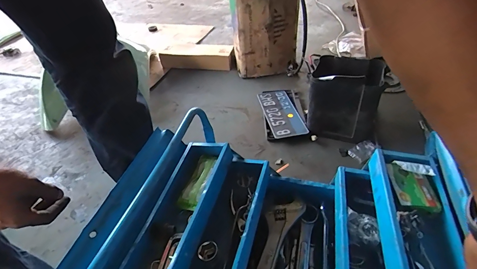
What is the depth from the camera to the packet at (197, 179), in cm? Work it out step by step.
Edge pixels: (209, 155), (183, 209)
Physical size parallel to the image plane: about 12.7 cm
Size in the image = sqrt((209 - 183)^2 + (209 - 155)^2) = 60 px
Focal length: about 280 px
Distance = focal length * physical size / size in the image = 280 * 12.7 / 60 = 59.3 cm
